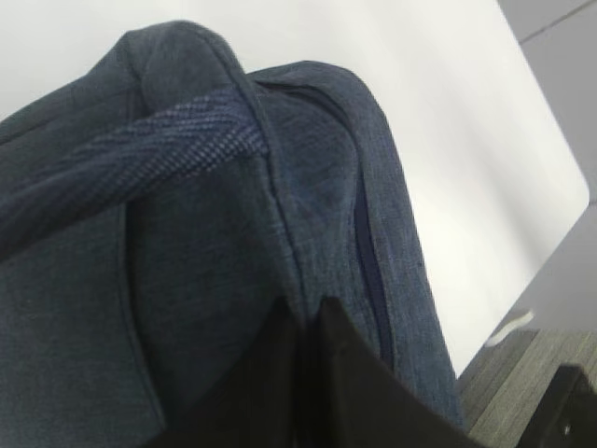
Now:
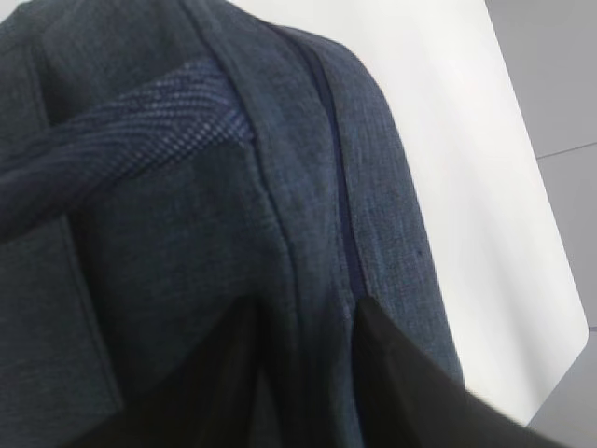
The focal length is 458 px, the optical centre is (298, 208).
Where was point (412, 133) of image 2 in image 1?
[367, 64]
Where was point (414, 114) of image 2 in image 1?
[367, 45]
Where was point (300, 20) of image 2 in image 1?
out of view
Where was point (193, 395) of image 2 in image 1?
on the gripper
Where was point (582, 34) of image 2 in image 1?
out of view
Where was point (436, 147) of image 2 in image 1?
[394, 73]
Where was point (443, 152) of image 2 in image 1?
[402, 76]
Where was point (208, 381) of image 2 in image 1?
on the gripper
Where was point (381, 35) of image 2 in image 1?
out of view
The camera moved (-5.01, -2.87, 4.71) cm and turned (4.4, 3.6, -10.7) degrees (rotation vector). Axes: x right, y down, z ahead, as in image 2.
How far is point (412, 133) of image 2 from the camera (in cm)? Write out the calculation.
In image 1: (367, 64)
Lens distortion: small
With the camera's turn undone = (367, 64) rotated by (-4.4, -3.6, 10.7) degrees = (358, 115)
Shift in x = 358 − 412 = -54 px
Pixels from centre = 358 − 298 = 60 px
Depth = (focal length × move right − pixels from centre × move ahead) / shift = (458 × (-5.01) − 60 × 4.71) / (-54) = (-2294.58 − 282.6) / (-54) = -2577.18 / (-54) = 47.7 cm
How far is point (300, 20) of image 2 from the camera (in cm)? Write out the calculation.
In image 1: out of view, so can't triangulate
Depth by eye ≈ 40.9 cm
